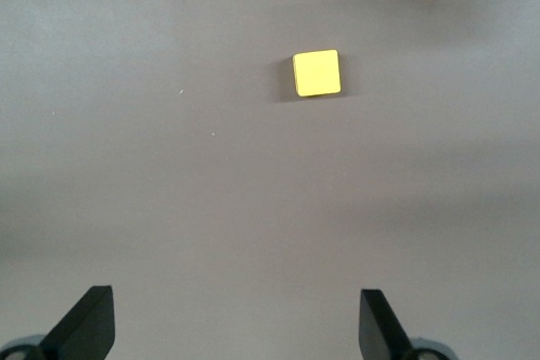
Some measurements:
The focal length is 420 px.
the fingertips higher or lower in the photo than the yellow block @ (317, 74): lower
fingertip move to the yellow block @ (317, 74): 2.8 inches to the right; 4.2 inches up; 13.2 inches forward
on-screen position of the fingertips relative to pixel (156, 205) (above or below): below
